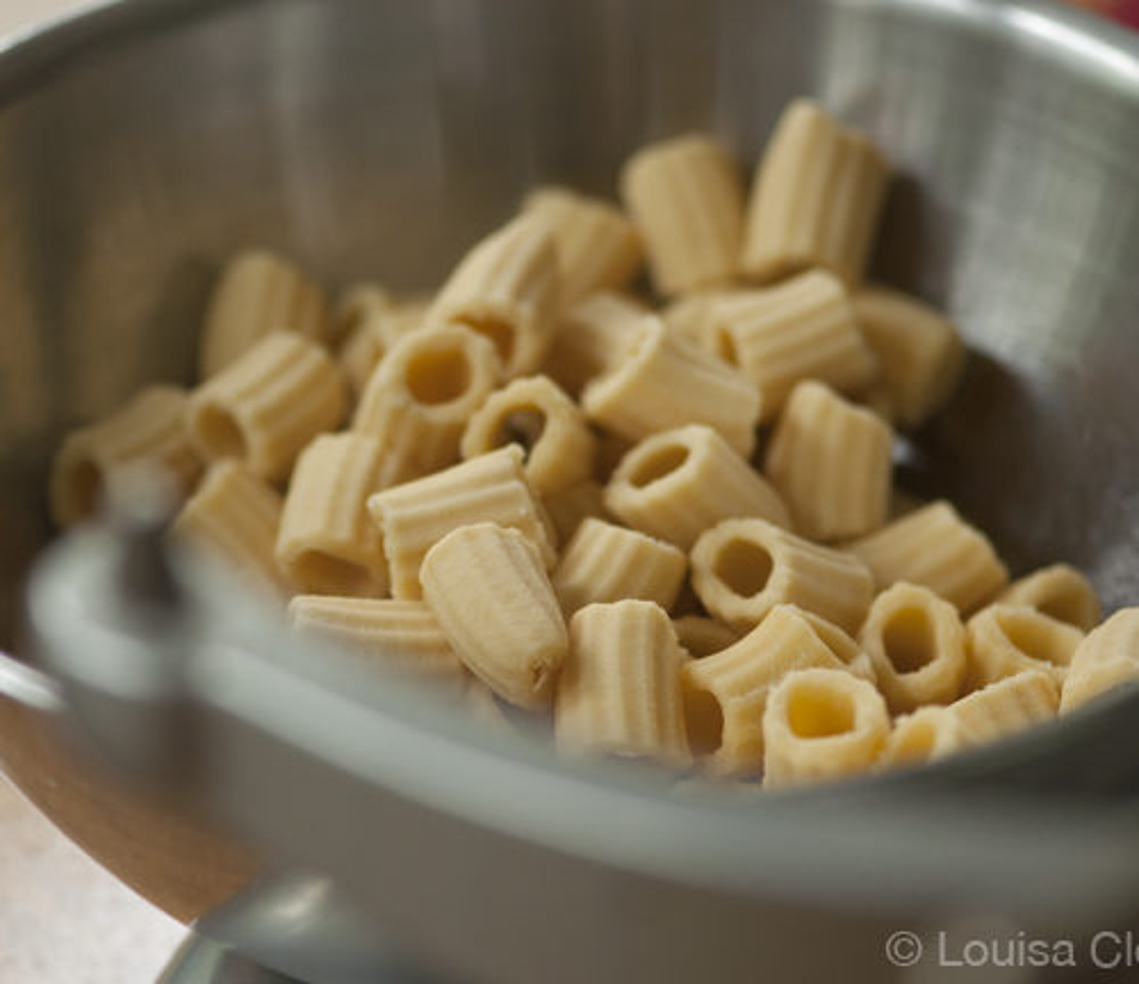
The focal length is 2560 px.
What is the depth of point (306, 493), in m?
0.35
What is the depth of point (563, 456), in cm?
35.4
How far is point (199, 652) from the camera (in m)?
0.23
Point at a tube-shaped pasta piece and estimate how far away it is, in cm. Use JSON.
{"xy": [689, 486], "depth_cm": 34.4}
